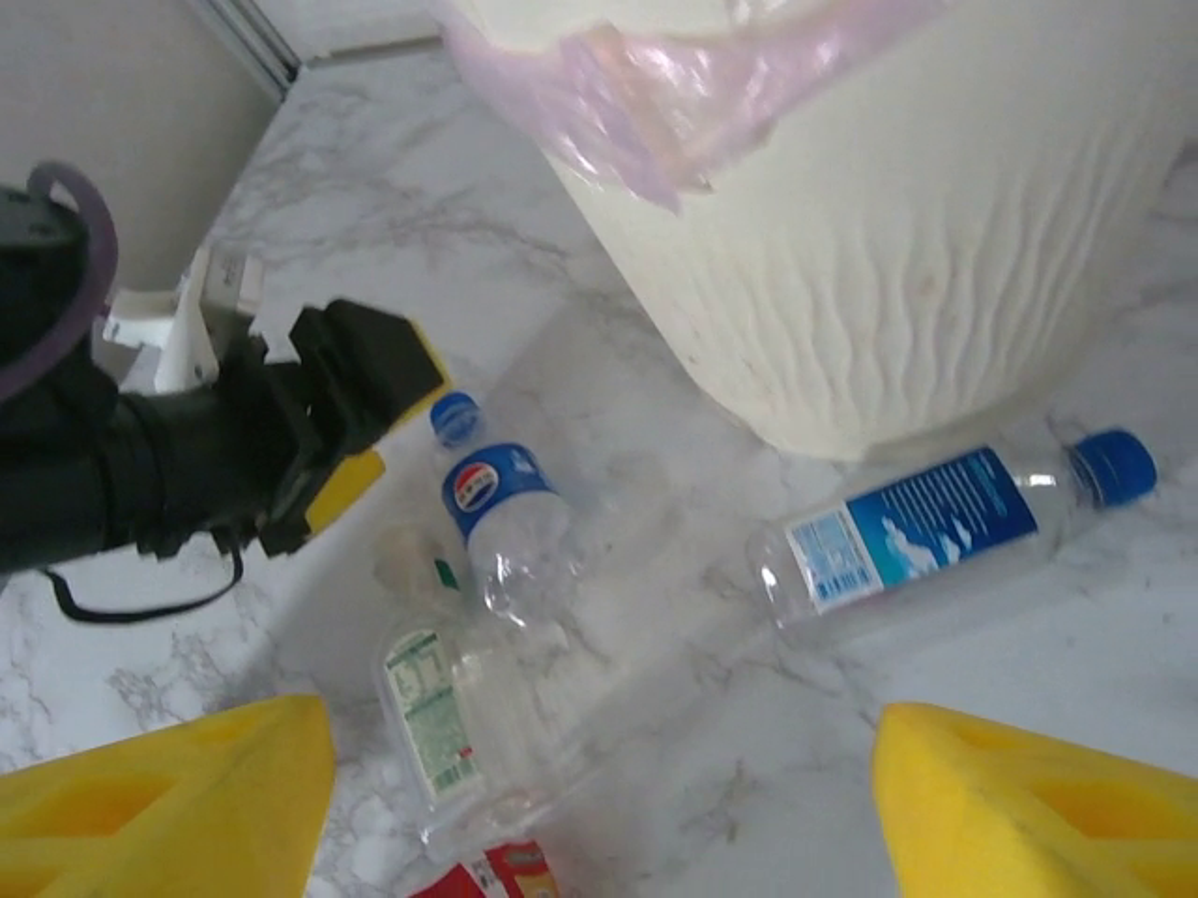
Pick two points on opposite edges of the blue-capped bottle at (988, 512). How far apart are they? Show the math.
Real size ≈ 16.2 cm
Endpoints: (762, 592), (1150, 456)
Size in pixels = √((1150 − 762)² + (592 − 456)²) = 411 px
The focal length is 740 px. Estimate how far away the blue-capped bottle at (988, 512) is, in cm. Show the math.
Distance from the camera = focal length × real size ÷ size in pixels = 740 × 16.2 ÷ 411 = 29.2 cm
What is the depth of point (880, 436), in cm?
34.1
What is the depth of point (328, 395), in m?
0.295
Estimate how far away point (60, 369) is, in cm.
22.1
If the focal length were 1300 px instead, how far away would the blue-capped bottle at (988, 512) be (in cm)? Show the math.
Distance from the camera = focal length × real size ÷ size in pixels = 1300 × 16.2 ÷ 411 = 51.2 cm
